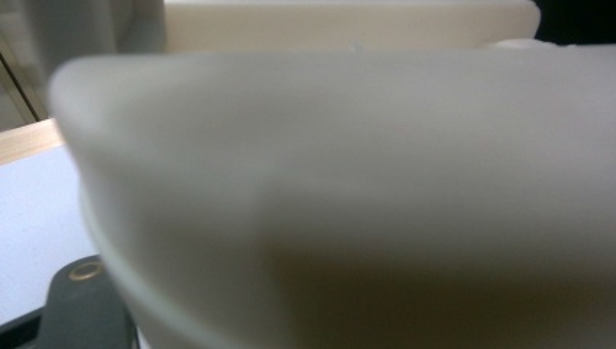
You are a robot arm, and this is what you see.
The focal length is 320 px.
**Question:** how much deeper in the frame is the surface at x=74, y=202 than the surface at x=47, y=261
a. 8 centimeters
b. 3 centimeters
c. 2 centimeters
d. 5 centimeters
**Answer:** b

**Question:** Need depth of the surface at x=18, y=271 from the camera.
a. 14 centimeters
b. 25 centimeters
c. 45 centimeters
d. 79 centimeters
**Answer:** a

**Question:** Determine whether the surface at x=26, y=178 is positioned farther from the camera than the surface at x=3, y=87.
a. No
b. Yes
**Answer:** a

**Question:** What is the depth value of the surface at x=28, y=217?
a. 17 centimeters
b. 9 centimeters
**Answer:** a

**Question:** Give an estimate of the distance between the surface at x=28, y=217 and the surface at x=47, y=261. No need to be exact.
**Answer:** 4 centimeters

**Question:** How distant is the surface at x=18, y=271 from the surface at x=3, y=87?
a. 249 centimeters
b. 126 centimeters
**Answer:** b

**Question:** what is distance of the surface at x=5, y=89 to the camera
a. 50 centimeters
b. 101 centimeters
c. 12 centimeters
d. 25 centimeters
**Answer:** b

